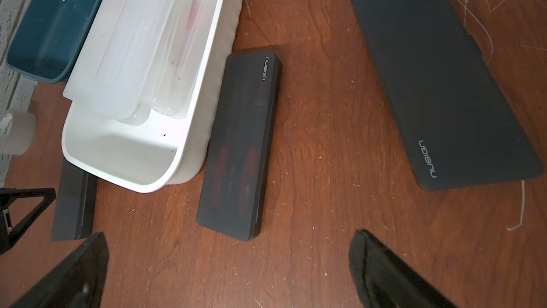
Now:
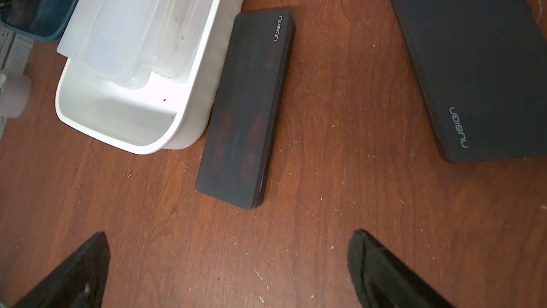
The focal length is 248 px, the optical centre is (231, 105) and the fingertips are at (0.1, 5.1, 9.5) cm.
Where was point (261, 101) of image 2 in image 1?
[254, 136]
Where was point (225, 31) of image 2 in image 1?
[218, 70]
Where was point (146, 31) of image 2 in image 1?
[145, 76]
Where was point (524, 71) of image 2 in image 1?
[478, 107]
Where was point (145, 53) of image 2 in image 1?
[145, 96]
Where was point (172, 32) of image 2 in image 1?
[170, 74]
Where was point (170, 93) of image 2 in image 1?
[170, 128]
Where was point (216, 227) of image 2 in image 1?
[217, 259]
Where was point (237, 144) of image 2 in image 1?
[233, 176]
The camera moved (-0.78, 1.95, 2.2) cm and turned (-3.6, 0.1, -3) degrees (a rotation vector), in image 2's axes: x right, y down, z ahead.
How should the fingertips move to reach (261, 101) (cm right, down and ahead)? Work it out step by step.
Match in image 1: (254, 136)
Lens distortion: small, but non-square pixels can throw off triangulation
Depth: about 24.7 cm
Right of the camera = (x - centre x) * depth / focal length = (261 - 231) * 24.7 / 248 = 3.0 cm
Down from the camera = (y - centre y) * depth / focal length = (101 - 105) * 24.7 / 248 = -0.4 cm
Offset = (right, down, depth) - fingertips = (3.0, -0.4, 24.7) - (0.1, 5.1, 9.5) = (2.9, -5.5, 15.2) cm
Between the fingers? no
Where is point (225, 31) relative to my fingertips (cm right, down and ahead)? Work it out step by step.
Match in image 1: (218, 70)
Lens distortion: small
Without the rotation = (218, 70) rotated by (3.6, -0.1, 3) degrees = (220, 53)
Disparity in y = 53 - 31 = 22 px
Pixels from centre = 53 - 105 = -52 px
Depth = (focal length * move down - pixels from centre * move ahead) / disparity = (248 * 1.95 - (-52) * 2.2) / 22 = (483.6 - (-114.4)) / 22 = 598 / 22 = 27.2 cm
Right of the camera: about -0.6 cm
Down from the camera: about -7.6 cm
Offset = (right, down, depth) - fingertips = (-0.6, -7.6, 27.2) - (0.1, 5.1, 9.5) = (-0.7, -12.7, 17.7) cm
Between the fingers? no
